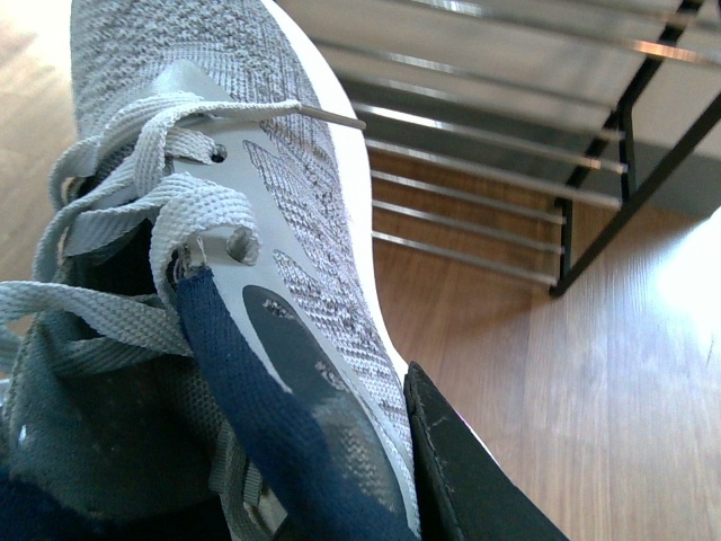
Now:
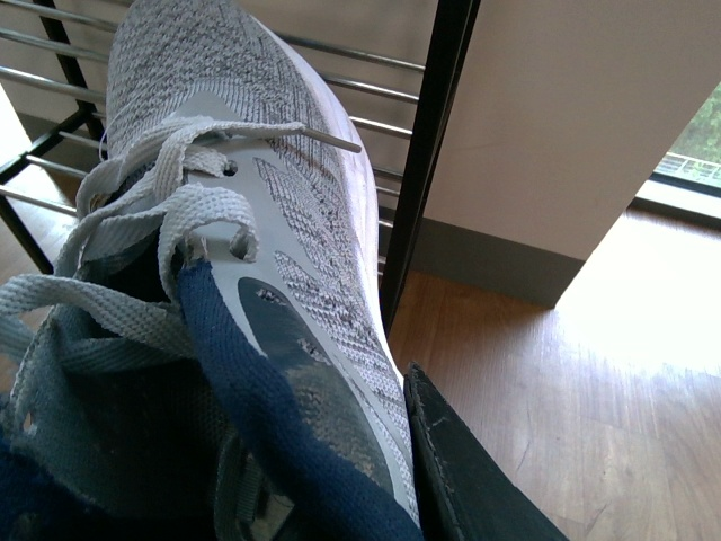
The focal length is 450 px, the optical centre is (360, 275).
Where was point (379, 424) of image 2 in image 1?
on the gripper
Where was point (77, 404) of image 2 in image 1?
on the gripper
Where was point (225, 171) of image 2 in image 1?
moved
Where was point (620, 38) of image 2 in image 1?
out of view
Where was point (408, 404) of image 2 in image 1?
on the gripper
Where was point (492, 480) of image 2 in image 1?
on the gripper
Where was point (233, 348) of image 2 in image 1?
on the gripper
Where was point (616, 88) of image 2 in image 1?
out of view
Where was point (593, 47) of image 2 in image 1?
out of view
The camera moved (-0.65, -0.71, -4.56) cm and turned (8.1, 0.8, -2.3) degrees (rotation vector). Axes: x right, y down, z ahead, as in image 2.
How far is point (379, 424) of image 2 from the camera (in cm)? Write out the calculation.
In image 1: it moves with the camera, so can't triangulate
Depth by eye ≈ 7.3 cm
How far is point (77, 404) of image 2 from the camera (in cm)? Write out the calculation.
In image 1: it moves with the camera, so can't triangulate
Depth by eye ≈ 8.4 cm
